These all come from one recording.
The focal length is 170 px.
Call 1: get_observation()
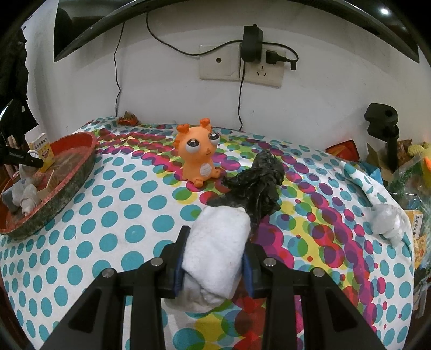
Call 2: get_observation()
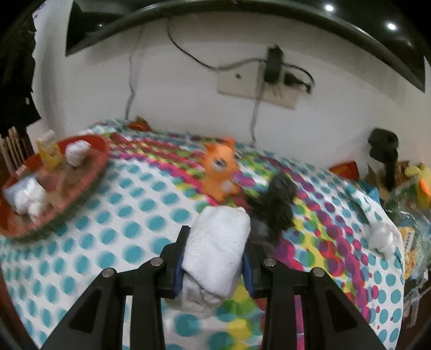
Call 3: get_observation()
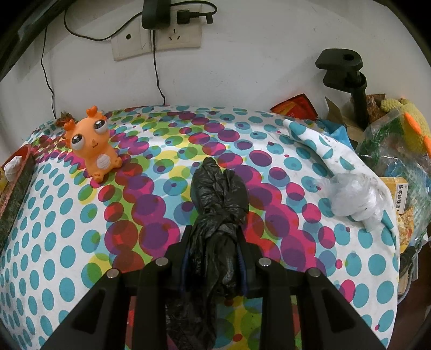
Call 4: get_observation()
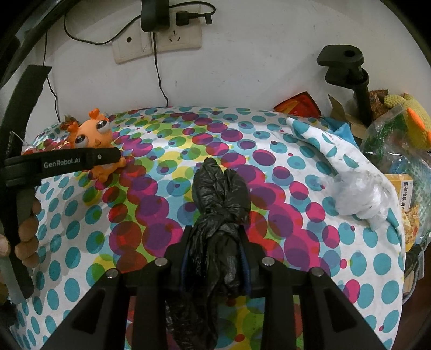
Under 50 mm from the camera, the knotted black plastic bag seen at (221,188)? No
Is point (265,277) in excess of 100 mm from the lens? No
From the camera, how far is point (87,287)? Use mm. It's 93 mm away.
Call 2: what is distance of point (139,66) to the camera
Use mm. Somewhere near 327 mm.
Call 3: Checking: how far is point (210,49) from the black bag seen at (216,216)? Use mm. Best guess: 263 mm.
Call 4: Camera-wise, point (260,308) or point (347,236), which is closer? The nearer one is point (260,308).
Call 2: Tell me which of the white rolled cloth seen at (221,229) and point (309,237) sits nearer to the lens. The white rolled cloth seen at (221,229) is closer to the camera.
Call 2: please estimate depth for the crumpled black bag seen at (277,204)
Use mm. Roughly 185 mm.
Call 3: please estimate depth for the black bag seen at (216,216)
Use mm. The depth is 100 mm.
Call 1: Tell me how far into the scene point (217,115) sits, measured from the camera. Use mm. That's 349 mm.
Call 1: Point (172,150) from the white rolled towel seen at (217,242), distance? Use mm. Straight line: 235 mm.
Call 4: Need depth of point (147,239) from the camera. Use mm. It's roughly 128 mm from the lens.
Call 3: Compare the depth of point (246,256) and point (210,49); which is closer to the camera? Going with point (246,256).
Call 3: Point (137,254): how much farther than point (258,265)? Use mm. It's 45 mm farther away.
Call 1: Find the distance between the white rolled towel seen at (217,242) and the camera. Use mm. It's about 87 mm away.
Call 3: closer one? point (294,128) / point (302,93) It's point (294,128).
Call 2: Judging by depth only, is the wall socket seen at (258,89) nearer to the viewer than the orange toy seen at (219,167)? No
